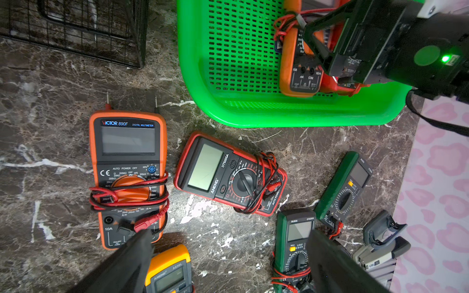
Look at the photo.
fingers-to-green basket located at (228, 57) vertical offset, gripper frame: 0.088 meters up.
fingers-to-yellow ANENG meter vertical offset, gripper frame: 0.185 meters down.
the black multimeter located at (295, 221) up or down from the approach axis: Down.
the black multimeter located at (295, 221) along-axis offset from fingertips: 0.169 meters.
